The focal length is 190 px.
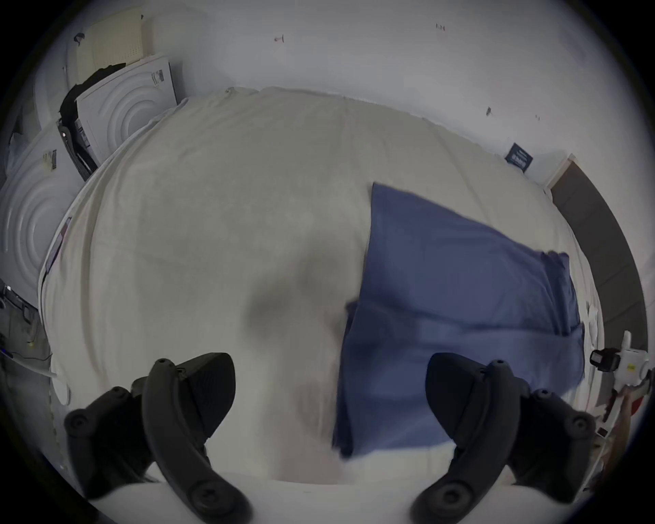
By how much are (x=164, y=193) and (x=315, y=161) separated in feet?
0.734

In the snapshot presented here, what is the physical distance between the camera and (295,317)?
152mm

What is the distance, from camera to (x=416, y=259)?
0.194 metres

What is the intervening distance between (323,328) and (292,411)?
0.072 meters

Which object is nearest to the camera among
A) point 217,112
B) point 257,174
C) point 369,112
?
point 257,174

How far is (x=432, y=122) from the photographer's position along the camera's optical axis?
513 millimetres

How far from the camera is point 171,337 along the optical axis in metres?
0.126

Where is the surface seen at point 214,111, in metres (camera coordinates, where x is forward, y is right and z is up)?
(0.351, -0.300, 0.401)

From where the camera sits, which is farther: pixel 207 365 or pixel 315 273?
pixel 315 273

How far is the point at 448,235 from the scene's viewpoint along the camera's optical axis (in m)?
0.221

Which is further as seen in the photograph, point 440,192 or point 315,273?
point 440,192

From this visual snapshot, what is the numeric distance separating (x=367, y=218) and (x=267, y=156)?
0.175 meters

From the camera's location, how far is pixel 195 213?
18.8 centimetres

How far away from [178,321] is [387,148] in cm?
39.6

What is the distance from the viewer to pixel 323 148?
0.275 m

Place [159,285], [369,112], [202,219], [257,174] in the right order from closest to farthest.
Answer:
[159,285], [202,219], [257,174], [369,112]

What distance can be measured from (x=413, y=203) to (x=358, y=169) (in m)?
0.092

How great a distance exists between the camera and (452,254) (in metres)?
0.207

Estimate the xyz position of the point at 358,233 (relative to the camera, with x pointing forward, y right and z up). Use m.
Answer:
(0.199, 0.031, 0.030)

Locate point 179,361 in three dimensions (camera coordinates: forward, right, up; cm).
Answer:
(11.8, -12.5, -8.3)

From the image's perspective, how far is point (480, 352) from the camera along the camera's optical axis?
15.3 cm

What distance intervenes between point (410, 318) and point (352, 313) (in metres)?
0.055
